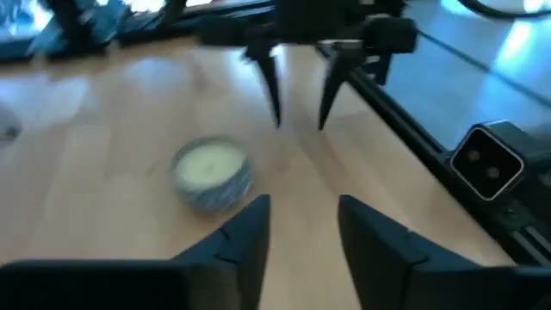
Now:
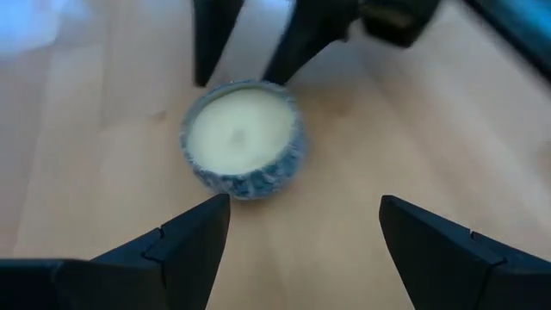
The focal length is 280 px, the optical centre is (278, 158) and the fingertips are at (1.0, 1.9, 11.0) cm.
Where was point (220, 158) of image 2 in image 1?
[199, 180]
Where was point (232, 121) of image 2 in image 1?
[206, 160]
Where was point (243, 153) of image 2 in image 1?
[213, 176]
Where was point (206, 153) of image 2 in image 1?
[190, 177]
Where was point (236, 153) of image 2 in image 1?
[209, 176]
